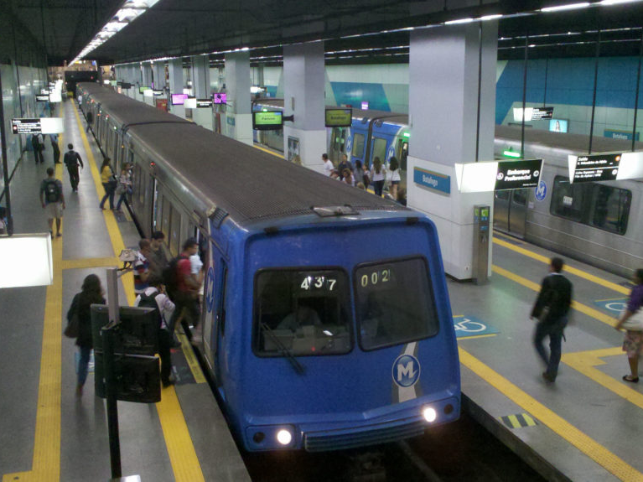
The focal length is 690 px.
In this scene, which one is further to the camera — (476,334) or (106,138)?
(106,138)

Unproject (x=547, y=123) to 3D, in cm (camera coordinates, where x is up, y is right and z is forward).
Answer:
(481, 924, 2826)

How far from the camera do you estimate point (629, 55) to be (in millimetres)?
22250

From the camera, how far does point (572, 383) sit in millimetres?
8314

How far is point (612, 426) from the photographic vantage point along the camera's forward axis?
7235 millimetres

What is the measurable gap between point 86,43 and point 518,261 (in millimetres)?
21971

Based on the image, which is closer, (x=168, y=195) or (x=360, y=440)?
(x=360, y=440)

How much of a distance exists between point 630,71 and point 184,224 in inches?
764

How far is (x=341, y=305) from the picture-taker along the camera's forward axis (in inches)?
233

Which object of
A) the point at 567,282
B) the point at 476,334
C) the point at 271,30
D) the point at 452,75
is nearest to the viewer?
the point at 567,282

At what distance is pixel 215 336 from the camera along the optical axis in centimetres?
639

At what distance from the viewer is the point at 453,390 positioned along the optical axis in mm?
6294

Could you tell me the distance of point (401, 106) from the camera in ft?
123

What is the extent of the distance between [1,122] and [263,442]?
3678 mm

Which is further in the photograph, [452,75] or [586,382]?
[452,75]

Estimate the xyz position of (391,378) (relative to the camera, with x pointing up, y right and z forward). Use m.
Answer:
(-1.20, 0.61, 6.02)

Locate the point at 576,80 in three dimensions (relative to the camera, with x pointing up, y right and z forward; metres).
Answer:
(6.03, 9.59, 25.94)

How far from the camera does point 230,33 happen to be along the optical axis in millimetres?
23369

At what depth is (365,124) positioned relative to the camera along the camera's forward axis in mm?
21750

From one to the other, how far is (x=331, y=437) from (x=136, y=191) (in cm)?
1071

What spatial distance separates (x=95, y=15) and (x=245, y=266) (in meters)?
15.3

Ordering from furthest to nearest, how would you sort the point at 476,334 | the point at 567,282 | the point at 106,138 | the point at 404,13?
1. the point at 106,138
2. the point at 404,13
3. the point at 476,334
4. the point at 567,282

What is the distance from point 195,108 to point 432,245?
89.9ft
